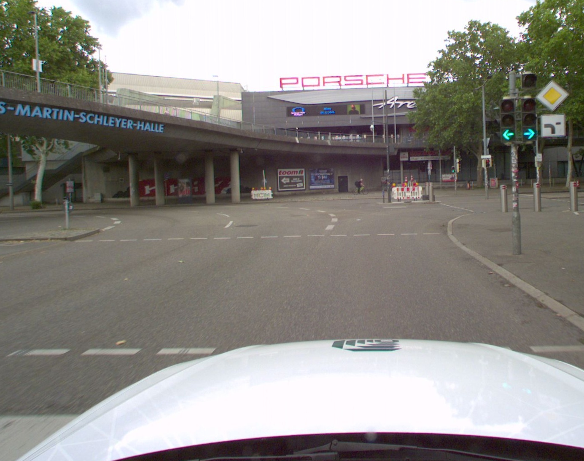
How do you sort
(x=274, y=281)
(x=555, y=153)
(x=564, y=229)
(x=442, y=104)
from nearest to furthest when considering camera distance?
(x=274, y=281), (x=564, y=229), (x=442, y=104), (x=555, y=153)

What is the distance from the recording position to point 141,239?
13.4 m

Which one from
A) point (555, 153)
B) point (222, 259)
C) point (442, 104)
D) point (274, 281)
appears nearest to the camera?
point (274, 281)

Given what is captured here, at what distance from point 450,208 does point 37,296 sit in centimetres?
2009

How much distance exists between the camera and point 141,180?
5205 centimetres

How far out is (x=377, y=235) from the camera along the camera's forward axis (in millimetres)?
12026

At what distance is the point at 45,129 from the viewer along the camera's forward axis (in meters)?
27.2

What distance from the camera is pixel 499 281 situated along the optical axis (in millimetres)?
5860

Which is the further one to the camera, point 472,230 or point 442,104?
point 442,104

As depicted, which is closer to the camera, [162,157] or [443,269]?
[443,269]

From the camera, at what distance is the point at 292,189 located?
5059 cm

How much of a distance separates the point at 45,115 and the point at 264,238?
58.5ft

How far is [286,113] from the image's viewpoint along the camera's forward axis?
63.2 meters

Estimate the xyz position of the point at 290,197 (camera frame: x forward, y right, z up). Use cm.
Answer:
(4582, 11, 368)

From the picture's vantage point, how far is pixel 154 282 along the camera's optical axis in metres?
7.19

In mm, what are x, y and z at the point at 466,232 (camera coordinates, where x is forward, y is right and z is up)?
(11265, 5095, -87)

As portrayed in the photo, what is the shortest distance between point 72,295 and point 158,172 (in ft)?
123

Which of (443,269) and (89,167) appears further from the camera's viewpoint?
(89,167)

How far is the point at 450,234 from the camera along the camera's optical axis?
1137 cm

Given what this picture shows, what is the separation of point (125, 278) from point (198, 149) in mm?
35049

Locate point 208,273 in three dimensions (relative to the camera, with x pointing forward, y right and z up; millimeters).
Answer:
(7619, -1393, -715)

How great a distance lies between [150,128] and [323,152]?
22.6m

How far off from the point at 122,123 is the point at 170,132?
14.8 feet
